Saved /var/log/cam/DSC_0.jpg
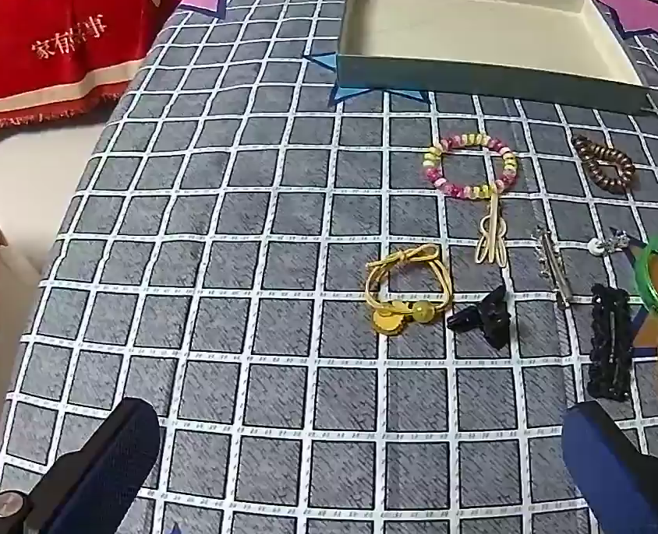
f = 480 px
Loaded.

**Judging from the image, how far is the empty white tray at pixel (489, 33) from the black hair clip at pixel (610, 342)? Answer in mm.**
353

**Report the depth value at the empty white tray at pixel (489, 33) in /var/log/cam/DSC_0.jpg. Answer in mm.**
447

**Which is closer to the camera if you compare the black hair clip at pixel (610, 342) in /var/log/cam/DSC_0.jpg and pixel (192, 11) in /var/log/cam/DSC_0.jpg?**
black hair clip at pixel (610, 342) in /var/log/cam/DSC_0.jpg

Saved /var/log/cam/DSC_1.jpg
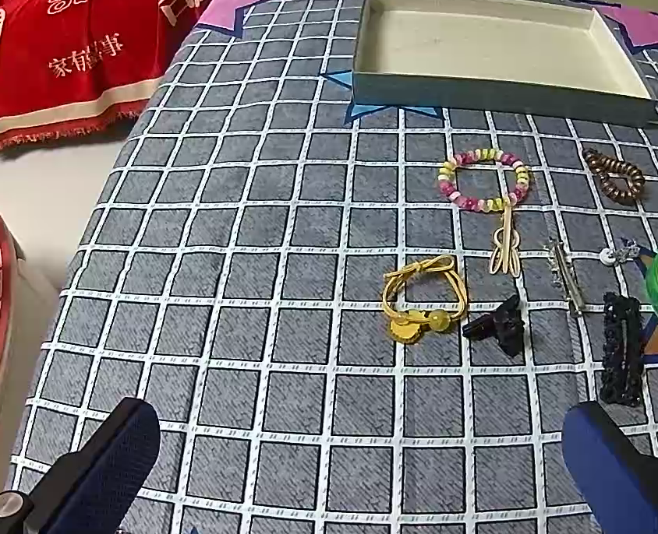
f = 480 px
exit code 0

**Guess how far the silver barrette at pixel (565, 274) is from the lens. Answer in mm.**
290

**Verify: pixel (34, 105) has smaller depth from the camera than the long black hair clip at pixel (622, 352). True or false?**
false

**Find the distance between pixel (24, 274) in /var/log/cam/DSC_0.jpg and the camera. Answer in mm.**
689

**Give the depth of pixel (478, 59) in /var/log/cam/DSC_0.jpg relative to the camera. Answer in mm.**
417

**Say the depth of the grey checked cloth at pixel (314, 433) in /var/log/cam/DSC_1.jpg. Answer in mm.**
255

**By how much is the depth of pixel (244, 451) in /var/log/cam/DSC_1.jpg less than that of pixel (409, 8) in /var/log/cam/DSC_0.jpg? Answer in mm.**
229

